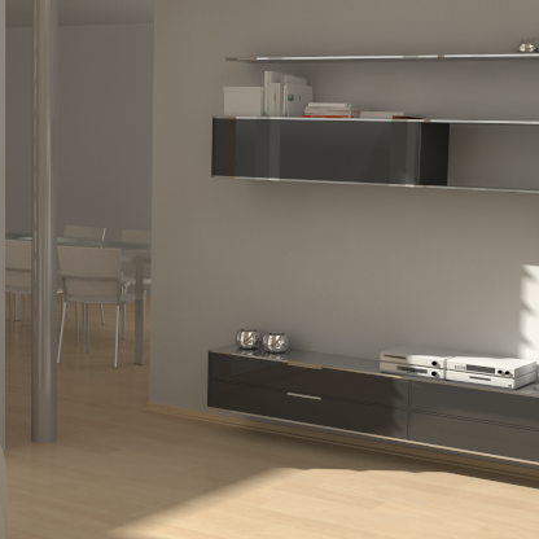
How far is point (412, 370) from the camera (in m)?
5.495
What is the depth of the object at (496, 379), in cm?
535.4
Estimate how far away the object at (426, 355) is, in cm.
551.5
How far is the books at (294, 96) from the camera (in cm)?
577.4
